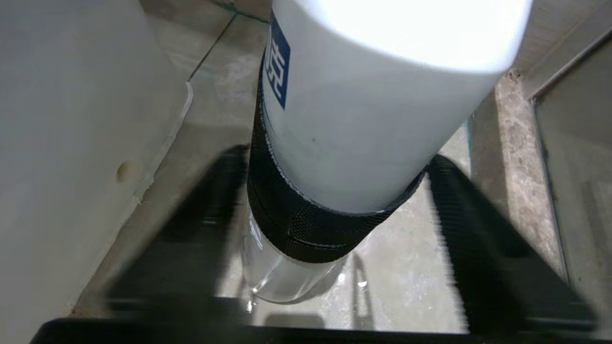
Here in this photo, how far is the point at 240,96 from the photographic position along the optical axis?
1.021 feet

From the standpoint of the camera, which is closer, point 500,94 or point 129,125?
point 129,125

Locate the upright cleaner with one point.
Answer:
(373,119)

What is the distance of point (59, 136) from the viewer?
0.161 metres

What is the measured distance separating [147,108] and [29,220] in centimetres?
10.6

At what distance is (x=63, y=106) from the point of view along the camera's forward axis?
0.520ft

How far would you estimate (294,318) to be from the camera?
21.6 cm

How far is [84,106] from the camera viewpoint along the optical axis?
17.2 centimetres

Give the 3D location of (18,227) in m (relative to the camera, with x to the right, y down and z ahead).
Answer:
(-0.144, 0.028, 0.153)

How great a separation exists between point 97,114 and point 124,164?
4.7 centimetres

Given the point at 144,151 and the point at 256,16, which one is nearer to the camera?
the point at 144,151

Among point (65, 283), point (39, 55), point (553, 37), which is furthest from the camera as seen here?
point (553, 37)

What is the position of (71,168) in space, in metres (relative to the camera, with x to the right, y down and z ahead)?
(-0.134, -0.001, 0.175)

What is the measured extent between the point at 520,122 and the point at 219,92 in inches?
12.04

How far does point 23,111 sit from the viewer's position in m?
0.138

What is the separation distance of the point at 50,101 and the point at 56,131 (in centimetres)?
1.6

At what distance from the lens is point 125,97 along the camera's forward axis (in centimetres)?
20.4

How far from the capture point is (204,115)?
0.291 m
